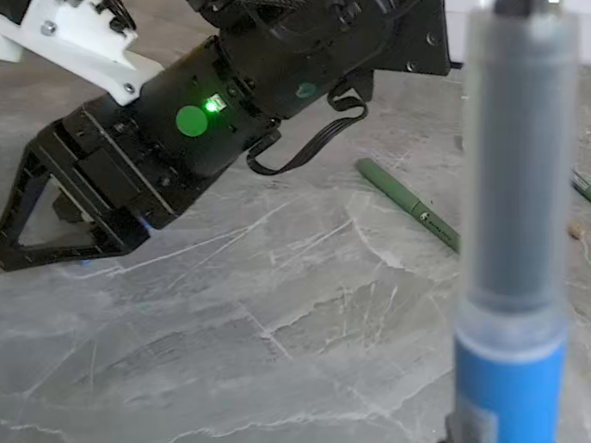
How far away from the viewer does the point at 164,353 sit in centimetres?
37.7

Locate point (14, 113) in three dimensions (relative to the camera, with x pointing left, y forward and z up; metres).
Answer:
(0.180, 0.477, 0.074)

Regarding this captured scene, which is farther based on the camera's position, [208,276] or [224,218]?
[224,218]

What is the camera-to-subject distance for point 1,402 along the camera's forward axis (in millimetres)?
356

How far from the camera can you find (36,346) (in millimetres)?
375

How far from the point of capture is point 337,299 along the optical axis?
40.6 cm

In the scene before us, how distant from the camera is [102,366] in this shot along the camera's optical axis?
1.212ft

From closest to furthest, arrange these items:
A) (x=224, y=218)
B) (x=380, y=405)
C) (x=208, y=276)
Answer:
(x=380, y=405) → (x=208, y=276) → (x=224, y=218)

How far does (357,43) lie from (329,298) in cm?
19.7

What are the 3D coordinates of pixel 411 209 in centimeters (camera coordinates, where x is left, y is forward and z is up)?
(-9.1, 45.3, 0.8)

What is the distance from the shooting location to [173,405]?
14.13 inches

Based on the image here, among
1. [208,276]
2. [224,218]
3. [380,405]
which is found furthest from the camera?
[224,218]

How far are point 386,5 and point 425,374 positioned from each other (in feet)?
0.75

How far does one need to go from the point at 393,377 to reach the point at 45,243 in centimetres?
20.3

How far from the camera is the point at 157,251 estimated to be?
1.368 ft

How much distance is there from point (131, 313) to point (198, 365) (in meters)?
0.05

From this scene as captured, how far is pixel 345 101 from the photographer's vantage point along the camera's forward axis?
0.932ft

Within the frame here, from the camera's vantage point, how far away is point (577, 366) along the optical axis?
38.7 cm

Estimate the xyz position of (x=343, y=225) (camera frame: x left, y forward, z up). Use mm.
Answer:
(-38, 445, -3)

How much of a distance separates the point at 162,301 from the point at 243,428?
0.294 ft

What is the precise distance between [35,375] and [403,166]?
271 millimetres
